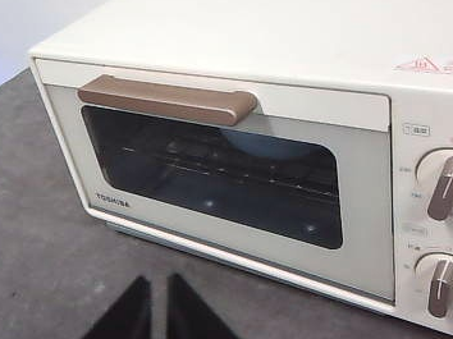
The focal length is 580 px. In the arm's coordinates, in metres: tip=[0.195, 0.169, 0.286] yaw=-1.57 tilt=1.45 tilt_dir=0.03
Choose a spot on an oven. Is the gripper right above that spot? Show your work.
Oven: pixel (300, 132)
Where the gripper would land: below the image
Gap right in the image ≈ 0.068 m
Gap up in the image ≈ 0.222 m
Image right, in the arm's axes = (cos(yaw), sin(yaw)) = (cos(-1.57), sin(-1.57)) = (0.001, -1.000)
Image up, in the arm's axes = (-sin(yaw), cos(yaw)) = (1.000, 0.001)
Move = gap right × image right + gap up × image up = 0.068 × (0.001, -1.000) + 0.222 × (1.000, 0.001) = (0.222, -0.068) m
Target = tip + move = (0.195, 0.169) + (0.222, -0.068) = (0.417, 0.101) m
Distance to move = √(0.222² + (-0.068)²) = 0.232 m
Lined up (within 0.02 m)? 0.232 ≥ 0.02, so no
